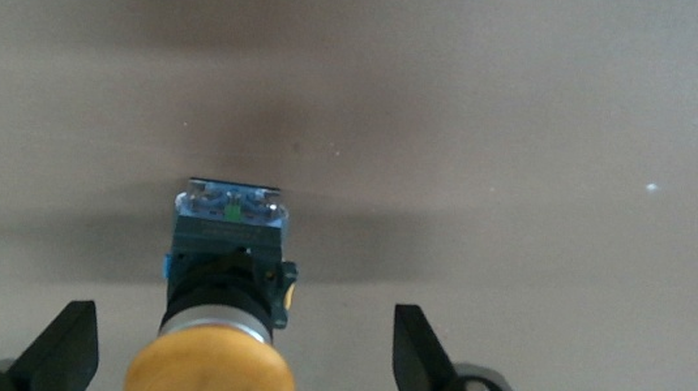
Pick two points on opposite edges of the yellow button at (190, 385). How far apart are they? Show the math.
Real size ≈ 3.7 cm
Opposite edges: (124, 385), (294, 385)
Size in pixels = 294 - 124 = 170 px
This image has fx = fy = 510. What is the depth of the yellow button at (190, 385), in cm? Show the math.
Depth = focal length × real size / size in pixels = 510 × 3.7 / 170 = 11.1 cm
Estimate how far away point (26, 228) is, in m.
0.179
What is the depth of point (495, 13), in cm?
15.8
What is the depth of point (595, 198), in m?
0.186
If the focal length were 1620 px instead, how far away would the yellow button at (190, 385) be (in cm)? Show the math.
Depth = focal length × real size / size in pixels = 1620 × 3.7 / 170 = 35.3 cm
